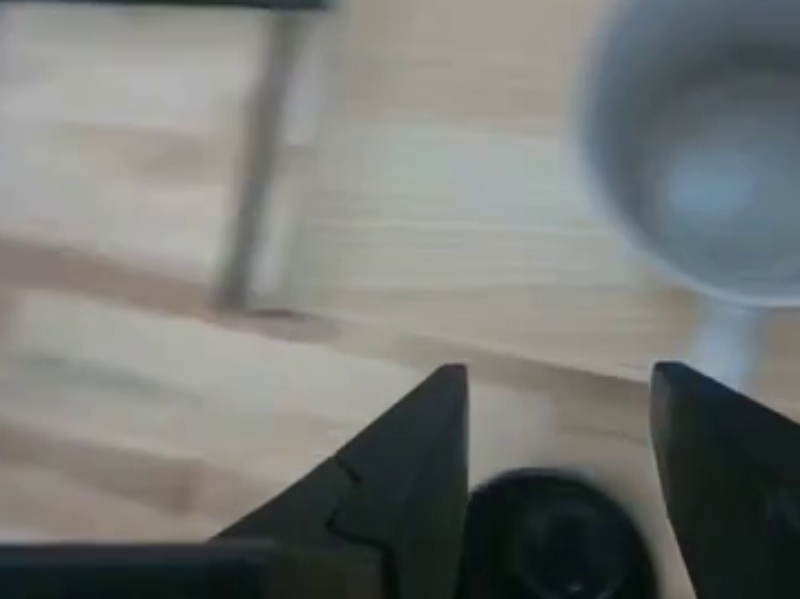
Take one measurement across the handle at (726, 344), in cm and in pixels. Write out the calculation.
True size: about 2.1 cm
Opposite edges: (695, 336), (753, 351)
Size in pixels = sqrt((753 - 695)^2 + (351 - 336)^2) = 60 px
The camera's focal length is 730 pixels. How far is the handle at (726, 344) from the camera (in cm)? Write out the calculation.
Depth = focal length * true size / size in pixels = 730 * 2.1 / 60 = 25.6 cm
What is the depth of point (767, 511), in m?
0.070
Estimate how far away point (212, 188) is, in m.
0.510
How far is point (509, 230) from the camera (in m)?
0.292
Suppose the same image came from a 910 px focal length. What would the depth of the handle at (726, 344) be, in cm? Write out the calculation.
Depth = focal length * true size / size in pixels = 910 * 2.1 / 60 = 31.9 cm
